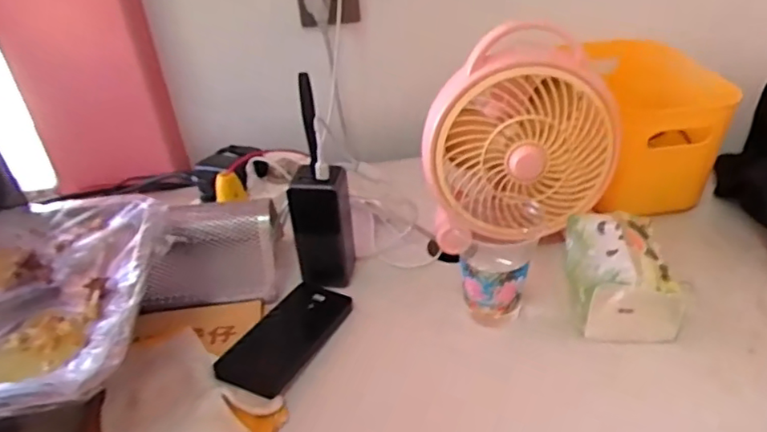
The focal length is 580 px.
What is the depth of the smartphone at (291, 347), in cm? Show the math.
Edges: (333, 291), (237, 387)
Physical size parallel to the image plane: about 13.4 cm
Apparent size = sqrt((333 - 237)^2 + (387 - 291)^2) = 136 px
Distance from the camera = focal length * physical size / apparent size = 580 * 13.4 / 136 = 57.1 cm
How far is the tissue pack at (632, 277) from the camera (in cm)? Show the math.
Edges: (622, 212), (622, 342)
Physical size parallel to the image plane: about 13.4 cm
Apparent size = 342 - 212 = 130 px
Distance from the camera = focal length * physical size / apparent size = 580 * 13.4 / 130 = 59.8 cm
